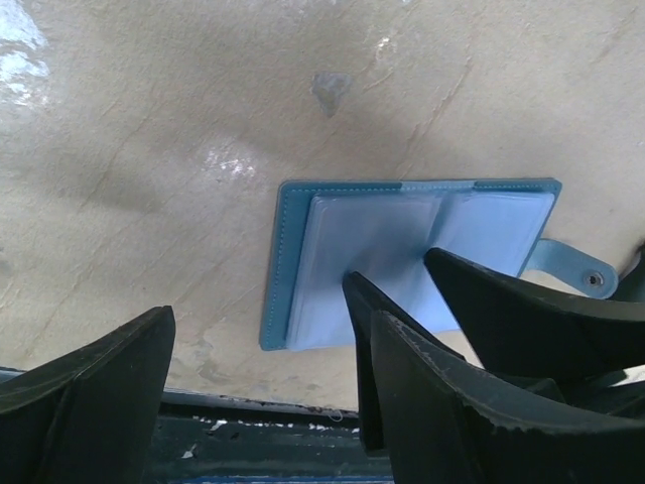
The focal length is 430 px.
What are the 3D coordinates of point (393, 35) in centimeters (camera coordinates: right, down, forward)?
(2.7, -7.9, 16.8)

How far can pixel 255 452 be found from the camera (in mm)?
296

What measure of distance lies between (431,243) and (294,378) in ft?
0.388

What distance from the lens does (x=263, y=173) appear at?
0.181 m

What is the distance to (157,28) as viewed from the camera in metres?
0.138

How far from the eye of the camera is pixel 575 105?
21.9 centimetres

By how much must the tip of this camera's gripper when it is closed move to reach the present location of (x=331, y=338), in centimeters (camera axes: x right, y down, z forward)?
(2.2, 2.9, 10.0)

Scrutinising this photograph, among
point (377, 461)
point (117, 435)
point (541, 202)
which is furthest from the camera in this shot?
point (377, 461)

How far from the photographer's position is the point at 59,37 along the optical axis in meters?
0.130

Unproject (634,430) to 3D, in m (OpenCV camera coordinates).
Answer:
(0.029, 0.018, 0.042)

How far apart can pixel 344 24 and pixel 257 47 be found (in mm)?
33

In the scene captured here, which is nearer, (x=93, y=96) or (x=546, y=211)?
(x=93, y=96)

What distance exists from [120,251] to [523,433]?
6.59 inches

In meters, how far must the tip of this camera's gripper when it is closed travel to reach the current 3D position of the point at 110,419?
0.065

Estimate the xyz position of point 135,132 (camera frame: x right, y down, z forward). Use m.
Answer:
(-0.068, -0.040, 0.154)

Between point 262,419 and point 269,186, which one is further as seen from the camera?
point 262,419

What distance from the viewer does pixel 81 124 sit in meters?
0.146

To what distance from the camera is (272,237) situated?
7.92 inches

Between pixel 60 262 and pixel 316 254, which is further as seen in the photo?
pixel 316 254

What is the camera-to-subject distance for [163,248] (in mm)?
184

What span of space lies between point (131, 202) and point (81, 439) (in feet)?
0.357

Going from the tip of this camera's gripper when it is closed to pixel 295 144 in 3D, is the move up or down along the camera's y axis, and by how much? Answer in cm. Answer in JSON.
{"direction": "up", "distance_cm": 6.6}

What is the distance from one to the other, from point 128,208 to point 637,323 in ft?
0.601

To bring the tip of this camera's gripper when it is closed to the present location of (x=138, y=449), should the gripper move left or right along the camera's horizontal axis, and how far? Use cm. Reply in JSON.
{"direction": "left", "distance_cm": 3.0}

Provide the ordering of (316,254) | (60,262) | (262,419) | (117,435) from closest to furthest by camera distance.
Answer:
(117,435) → (60,262) → (316,254) → (262,419)

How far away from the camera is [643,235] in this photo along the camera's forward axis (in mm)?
306

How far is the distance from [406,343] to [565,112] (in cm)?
17.2
